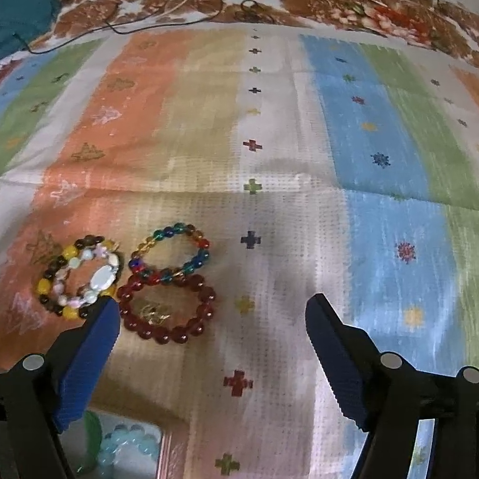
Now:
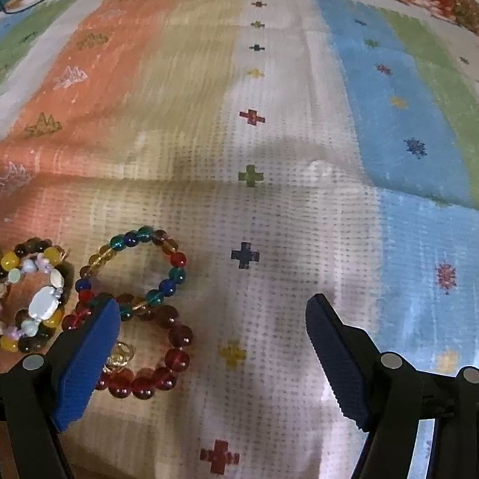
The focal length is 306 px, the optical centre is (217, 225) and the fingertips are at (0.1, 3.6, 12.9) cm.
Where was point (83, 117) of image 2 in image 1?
[122, 146]
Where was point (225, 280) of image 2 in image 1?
[238, 256]
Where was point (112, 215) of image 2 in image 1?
[153, 216]
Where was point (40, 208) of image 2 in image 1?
[94, 213]
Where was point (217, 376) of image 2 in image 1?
[234, 322]
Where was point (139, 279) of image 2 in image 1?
[175, 259]
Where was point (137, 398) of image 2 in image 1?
[175, 343]
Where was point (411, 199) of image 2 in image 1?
[373, 196]
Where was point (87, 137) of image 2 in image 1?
[128, 162]
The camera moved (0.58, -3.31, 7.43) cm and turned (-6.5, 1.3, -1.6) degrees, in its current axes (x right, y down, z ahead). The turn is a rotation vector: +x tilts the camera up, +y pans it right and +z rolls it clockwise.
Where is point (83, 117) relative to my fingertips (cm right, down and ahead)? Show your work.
Same point in image 1: (122, 146)
Lens distortion: too large to triangulate
Estimated depth ≈ 23.4 cm
Right of the camera ≈ -11.5 cm
Down from the camera ≈ -9.3 cm
From the fingertips = (right, down, depth) - fingertips = (-11.5, -9.3, 23.4) - (0.1, 3.6, 12.9) = (-11.6, -12.9, 10.5) cm
Between the fingers? no
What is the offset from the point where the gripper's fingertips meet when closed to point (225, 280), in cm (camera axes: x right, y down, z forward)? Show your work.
Same point in image 1: (238, 256)
Lens distortion: small
Without the rotation = (238, 256) rotated by (6.5, -1.3, 1.6) degrees = (231, 222)
Parallax in y = 222 - 280 = -58 px
Pixels from centre = 222 - 225 = -3 px
Depth = (focal length * move down - pixels from centre * move ahead) / parallax = (306 * (-3.31) - (-3) * 7.43) / (-58) = (-1012.86 - (-22.29)) / (-58) = -990.57 / (-58) = 17.1 cm
Right of the camera = (x - centre x) * depth / focal length = (225 - 217) * 17.1 / 306 = 0.4 cm
Down from the camera = (y - centre y) * depth / focal length = (280 - 225) * 17.1 / 306 = 3.1 cm
From the fingertips = (right, down, depth) - fingertips = (0.4, 3.1, 17.1) - (0.1, 3.6, 12.9) = (0.3, -0.5, 4.2) cm
Between the fingers? no
